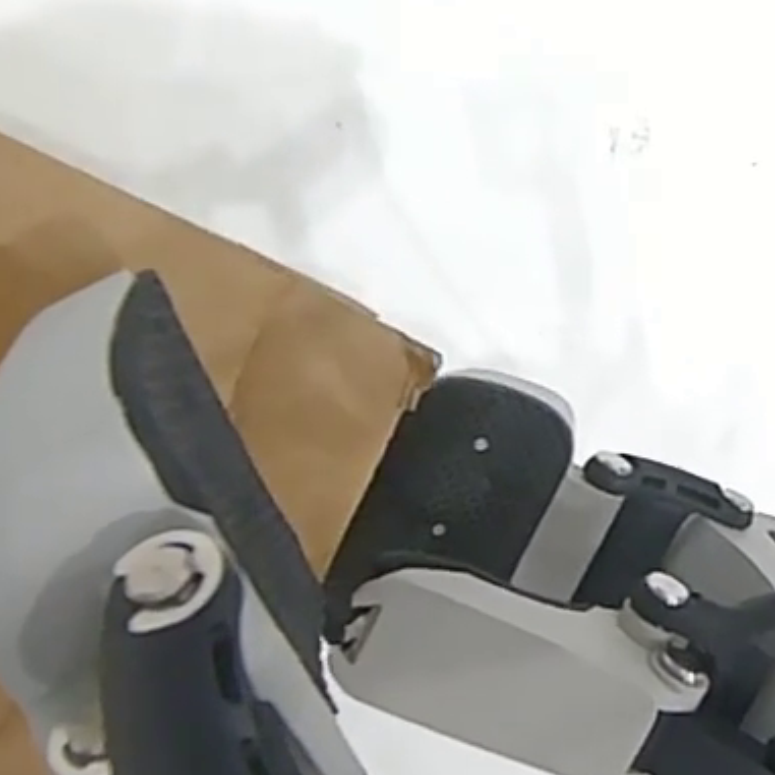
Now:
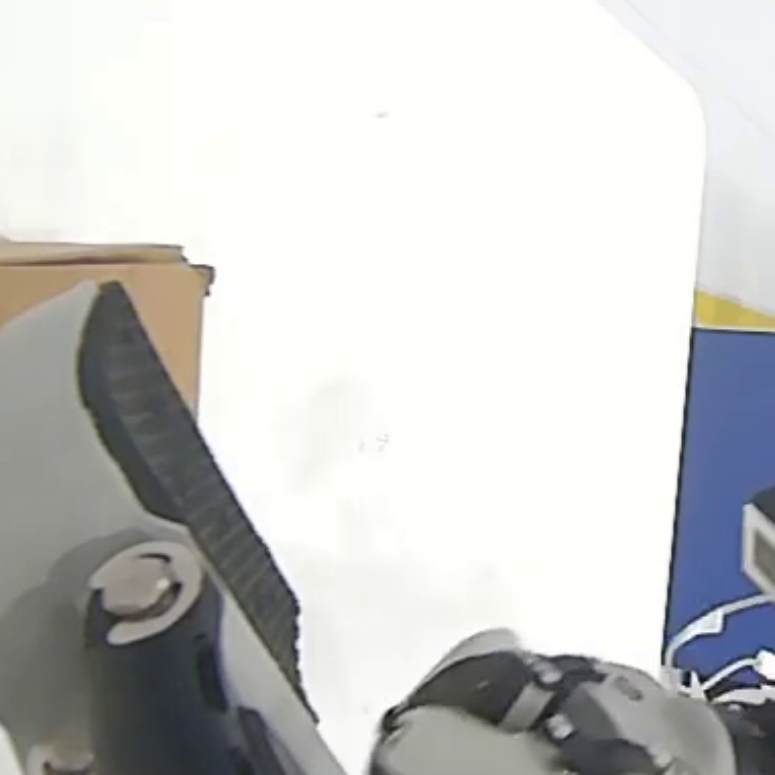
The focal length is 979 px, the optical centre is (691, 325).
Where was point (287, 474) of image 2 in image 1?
[518, 190]
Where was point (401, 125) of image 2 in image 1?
out of view
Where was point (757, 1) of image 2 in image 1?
out of view
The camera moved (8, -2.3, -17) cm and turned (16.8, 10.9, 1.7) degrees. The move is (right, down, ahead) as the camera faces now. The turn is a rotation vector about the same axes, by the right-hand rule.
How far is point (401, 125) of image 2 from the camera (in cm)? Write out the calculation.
Same point in image 1: out of view, so can't triangulate
Depth ≈ 51.0 cm
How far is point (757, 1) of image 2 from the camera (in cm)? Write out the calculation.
Same point in image 1: out of view, so can't triangulate
Depth ≈ 304.8 cm
